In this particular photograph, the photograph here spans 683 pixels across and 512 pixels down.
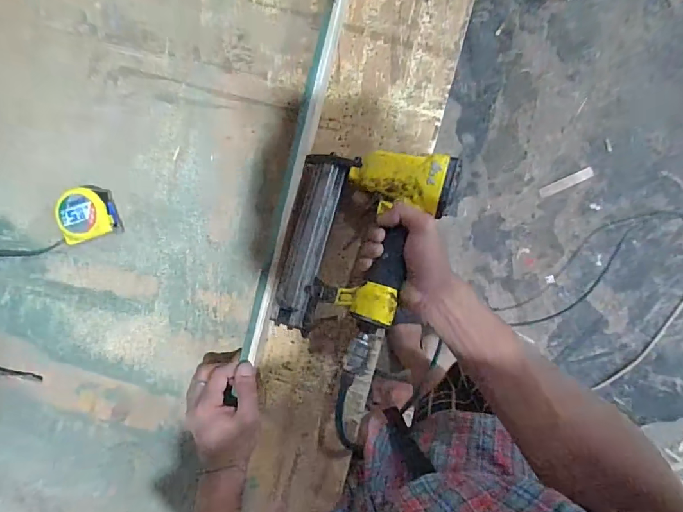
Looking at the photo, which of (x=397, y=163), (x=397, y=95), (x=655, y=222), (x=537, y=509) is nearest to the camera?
(x=537, y=509)

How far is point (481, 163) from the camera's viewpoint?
1316mm

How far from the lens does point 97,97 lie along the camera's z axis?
53.4 cm

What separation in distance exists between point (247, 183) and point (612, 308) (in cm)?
124.2

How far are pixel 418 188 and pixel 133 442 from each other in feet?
1.646

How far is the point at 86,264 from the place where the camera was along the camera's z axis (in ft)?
1.803

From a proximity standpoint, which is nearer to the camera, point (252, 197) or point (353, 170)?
point (353, 170)

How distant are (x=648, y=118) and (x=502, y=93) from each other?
50.0 centimetres

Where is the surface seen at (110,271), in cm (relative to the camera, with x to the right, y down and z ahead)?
(-30.9, 2.0, 54.6)

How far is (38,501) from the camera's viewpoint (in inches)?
22.49

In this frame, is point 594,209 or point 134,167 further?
point 594,209

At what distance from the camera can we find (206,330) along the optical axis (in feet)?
1.785

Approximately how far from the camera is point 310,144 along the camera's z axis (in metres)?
0.515

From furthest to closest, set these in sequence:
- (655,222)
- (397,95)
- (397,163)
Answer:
(655,222)
(397,95)
(397,163)

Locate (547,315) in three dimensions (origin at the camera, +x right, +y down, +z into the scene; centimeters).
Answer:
(63.4, 18.4, 131.0)

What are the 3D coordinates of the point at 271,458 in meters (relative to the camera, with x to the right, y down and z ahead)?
(-0.093, 0.266, 0.545)

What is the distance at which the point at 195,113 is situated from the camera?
53.0 centimetres

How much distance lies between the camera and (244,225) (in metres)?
0.540

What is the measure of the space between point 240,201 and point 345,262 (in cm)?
15.7

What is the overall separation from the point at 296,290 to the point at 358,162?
16.5cm

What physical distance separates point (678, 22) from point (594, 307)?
911 millimetres

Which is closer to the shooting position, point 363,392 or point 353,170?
point 353,170

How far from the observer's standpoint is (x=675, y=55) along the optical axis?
1.327 meters
